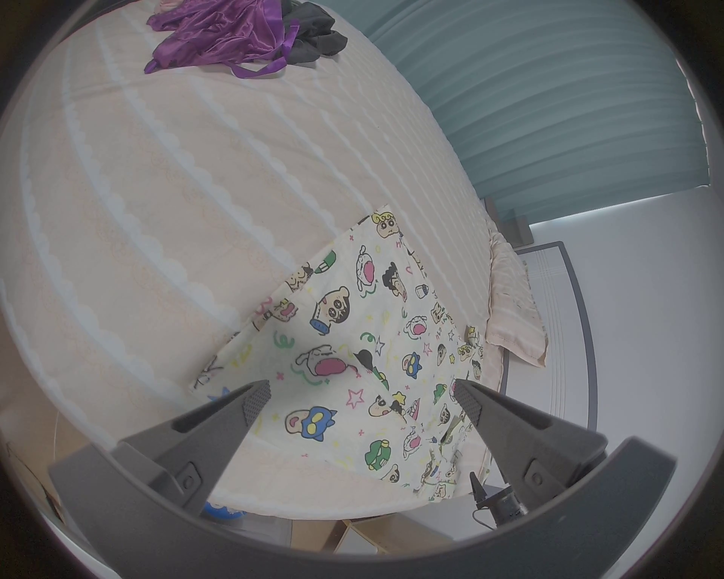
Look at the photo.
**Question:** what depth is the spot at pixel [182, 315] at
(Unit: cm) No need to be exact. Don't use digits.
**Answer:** Twelve centimetres

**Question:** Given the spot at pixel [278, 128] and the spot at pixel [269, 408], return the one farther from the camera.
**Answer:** The spot at pixel [278, 128]

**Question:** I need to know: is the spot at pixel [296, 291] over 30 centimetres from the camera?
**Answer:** Nope

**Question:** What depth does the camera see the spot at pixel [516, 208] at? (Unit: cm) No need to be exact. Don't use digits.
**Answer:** One hundred twenty-seven centimetres

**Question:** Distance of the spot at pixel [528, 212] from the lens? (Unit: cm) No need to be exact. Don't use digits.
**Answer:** One hundred twenty-three centimetres

